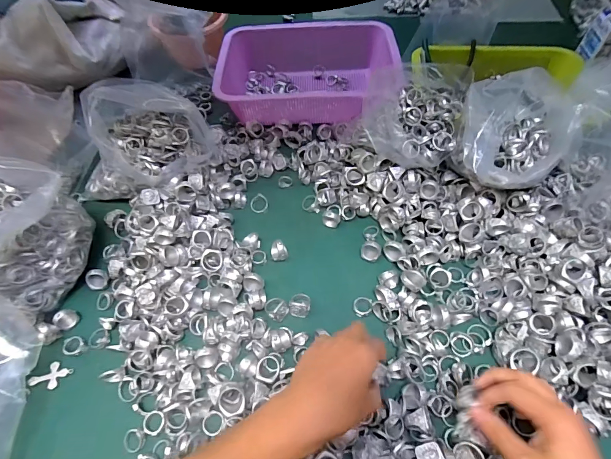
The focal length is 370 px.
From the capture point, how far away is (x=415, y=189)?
47.9 cm

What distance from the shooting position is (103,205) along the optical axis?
572mm

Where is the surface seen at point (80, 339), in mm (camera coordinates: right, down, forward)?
(-259, 126, 420)

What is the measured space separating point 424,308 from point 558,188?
0.765ft

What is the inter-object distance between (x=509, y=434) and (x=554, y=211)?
29.0 centimetres

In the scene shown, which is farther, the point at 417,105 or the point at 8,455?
the point at 417,105

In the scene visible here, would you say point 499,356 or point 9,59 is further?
point 9,59

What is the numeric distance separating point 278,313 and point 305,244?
10.8 cm

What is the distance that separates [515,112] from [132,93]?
48.0 centimetres

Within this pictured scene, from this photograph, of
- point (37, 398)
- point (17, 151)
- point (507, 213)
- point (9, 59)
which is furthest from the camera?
point (9, 59)

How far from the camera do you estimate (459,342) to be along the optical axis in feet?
1.31

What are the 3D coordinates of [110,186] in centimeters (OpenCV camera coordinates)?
(-28.1, -6.1, 52.8)

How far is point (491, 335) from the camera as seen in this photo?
1.316ft

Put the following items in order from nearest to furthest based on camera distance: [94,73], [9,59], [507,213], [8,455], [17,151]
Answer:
1. [8,455]
2. [507,213]
3. [17,151]
4. [9,59]
5. [94,73]

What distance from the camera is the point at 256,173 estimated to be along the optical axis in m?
0.56

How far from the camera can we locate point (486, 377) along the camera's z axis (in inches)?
12.92

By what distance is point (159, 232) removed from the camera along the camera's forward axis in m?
0.44

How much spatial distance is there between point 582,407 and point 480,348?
3.77 inches

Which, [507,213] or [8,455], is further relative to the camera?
[507,213]

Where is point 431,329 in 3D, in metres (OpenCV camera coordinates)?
(0.141, 0.112, 0.409)

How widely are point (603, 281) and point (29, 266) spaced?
0.61 metres

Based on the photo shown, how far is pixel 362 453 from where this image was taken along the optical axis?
0.32 meters

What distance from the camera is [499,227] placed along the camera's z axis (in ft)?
1.43
